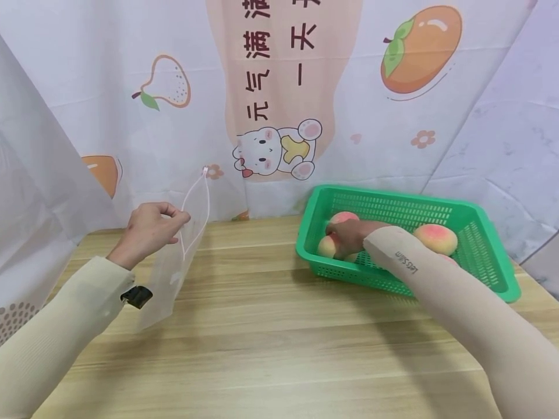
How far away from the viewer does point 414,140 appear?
0.629 metres

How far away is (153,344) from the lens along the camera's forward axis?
1.505 feet

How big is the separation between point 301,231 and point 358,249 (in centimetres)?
11.8

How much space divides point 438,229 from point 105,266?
1.987 feet

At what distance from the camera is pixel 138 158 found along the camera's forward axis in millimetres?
563

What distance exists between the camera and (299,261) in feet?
2.032

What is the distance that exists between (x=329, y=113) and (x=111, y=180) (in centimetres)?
47.3

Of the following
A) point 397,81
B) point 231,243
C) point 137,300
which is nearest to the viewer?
point 137,300

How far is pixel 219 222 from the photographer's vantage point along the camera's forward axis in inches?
28.42

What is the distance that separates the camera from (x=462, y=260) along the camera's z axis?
1.925ft

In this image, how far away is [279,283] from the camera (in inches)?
22.65

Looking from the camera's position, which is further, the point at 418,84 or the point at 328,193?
the point at 328,193

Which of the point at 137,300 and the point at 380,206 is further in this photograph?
the point at 380,206

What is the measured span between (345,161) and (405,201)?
178 mm

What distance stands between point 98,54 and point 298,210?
544 mm

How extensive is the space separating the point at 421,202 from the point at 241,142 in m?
0.440

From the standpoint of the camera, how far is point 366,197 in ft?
2.253

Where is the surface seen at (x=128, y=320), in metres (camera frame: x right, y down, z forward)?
(-0.291, 0.239, 0.489)

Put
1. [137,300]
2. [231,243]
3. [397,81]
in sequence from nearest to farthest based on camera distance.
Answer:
[137,300] → [397,81] → [231,243]

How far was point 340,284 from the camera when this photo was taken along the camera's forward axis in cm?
57.9

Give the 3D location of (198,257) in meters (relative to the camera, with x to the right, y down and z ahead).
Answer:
(-0.195, 0.127, 0.629)

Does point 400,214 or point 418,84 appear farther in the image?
point 400,214

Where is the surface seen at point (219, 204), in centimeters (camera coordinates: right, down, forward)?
(-15.4, -1.4, 67.5)
